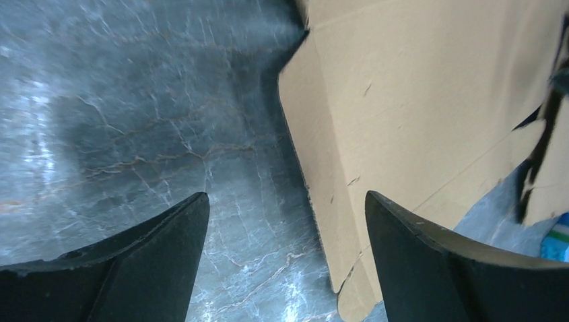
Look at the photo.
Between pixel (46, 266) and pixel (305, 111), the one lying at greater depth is pixel (305, 111).
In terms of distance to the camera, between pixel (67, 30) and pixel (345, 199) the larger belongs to pixel (345, 199).
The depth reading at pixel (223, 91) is 162 mm.
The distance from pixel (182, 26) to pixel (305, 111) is 86 mm.
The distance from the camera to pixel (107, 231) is 148 mm.
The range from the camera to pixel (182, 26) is 145 mm.
